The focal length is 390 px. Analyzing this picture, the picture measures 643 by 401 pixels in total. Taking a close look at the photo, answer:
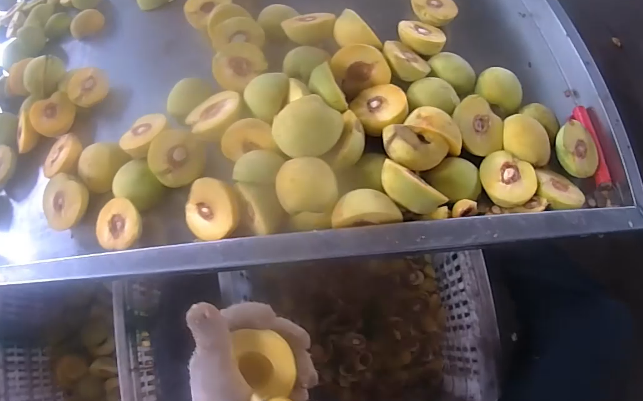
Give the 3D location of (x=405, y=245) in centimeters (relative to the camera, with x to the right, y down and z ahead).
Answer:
(7.4, 3.7, 33.2)

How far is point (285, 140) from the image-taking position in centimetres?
35.8

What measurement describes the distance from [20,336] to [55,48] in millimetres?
606

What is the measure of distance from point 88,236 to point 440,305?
0.582 meters

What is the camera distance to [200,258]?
0.337m

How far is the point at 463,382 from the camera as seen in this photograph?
55.8 centimetres

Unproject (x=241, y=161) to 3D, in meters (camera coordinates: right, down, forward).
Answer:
(-0.077, -0.039, 0.370)

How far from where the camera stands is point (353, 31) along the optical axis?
0.410 m

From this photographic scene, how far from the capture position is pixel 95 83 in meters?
0.465

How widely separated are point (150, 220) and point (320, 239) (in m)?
0.215

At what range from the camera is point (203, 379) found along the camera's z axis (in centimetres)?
24.4

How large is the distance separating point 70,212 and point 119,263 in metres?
0.114

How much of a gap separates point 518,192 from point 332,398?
506 mm

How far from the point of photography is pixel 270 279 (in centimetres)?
72.1

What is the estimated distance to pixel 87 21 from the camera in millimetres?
533

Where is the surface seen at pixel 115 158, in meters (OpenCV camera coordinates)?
(-0.239, -0.057, 0.408)

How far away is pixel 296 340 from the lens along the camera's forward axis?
27.4cm
